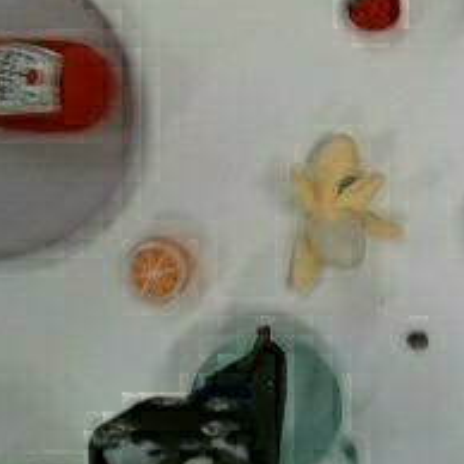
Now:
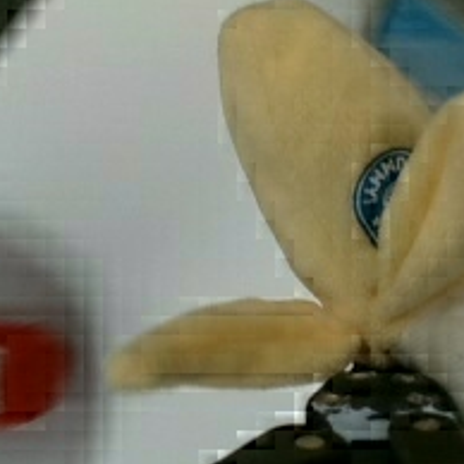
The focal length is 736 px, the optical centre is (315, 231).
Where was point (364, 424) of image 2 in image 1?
on the gripper
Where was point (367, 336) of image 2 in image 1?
moved
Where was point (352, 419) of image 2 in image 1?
on the gripper
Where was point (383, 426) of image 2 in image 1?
on the gripper
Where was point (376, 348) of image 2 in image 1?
moved
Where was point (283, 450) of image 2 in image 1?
on the gripper
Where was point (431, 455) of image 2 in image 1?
on the gripper
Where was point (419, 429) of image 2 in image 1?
on the gripper
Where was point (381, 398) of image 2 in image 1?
on the gripper
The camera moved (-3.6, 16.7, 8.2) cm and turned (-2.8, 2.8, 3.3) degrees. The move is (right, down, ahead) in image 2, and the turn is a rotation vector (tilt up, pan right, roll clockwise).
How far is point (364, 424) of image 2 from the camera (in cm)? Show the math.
Same point in image 1: it moves with the camera, so can't triangulate
Depth ≈ 11.6 cm
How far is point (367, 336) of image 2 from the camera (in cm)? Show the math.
Same point in image 1: it moved, so can't triangulate
Depth ≈ 15.5 cm
